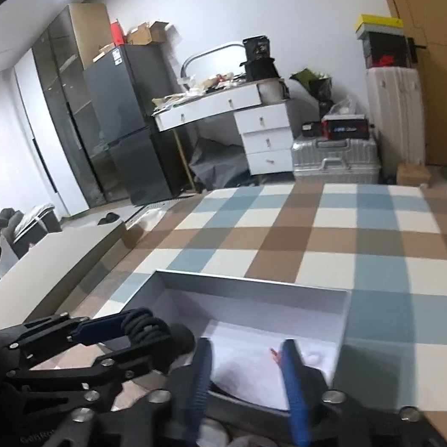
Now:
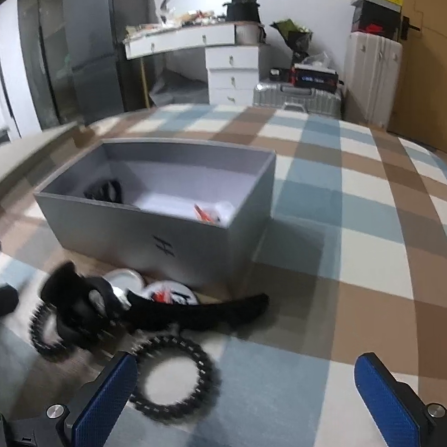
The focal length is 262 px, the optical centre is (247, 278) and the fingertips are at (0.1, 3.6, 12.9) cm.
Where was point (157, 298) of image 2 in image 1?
out of view
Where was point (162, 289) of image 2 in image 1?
[248, 445]
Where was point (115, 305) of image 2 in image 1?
out of view
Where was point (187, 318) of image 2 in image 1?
out of view
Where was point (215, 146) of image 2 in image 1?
[288, 286]
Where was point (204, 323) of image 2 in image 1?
out of view
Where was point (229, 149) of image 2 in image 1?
[305, 289]
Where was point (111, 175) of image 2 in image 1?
[174, 305]
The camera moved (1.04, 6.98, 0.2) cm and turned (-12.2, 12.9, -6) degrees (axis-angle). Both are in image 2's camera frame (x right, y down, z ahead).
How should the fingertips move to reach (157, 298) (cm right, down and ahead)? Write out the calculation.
In image 1: out of view, so can't triangulate
Depth ≈ 16.2 cm
Right of the camera ≈ -5.8 cm
Down from the camera ≈ 1.3 cm
From the fingertips = (right, down, depth) − fingertips = (-5.8, 1.3, 16.2) − (0.1, 3.6, 12.9) = (-5.9, -2.3, 3.3) cm
Between the fingers? no
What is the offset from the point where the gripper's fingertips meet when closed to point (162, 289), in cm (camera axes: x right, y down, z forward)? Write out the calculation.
In image 1: (248, 445)
Lens distortion: too large to triangulate
Depth ≈ 16.7 cm
Right of the camera ≈ -5.7 cm
Down from the camera ≈ 0.8 cm
From the fingertips = (right, down, depth) − fingertips = (-5.7, 0.8, 16.7) − (0.1, 3.6, 12.9) = (-5.8, -2.8, 3.8) cm
Between the fingers? no
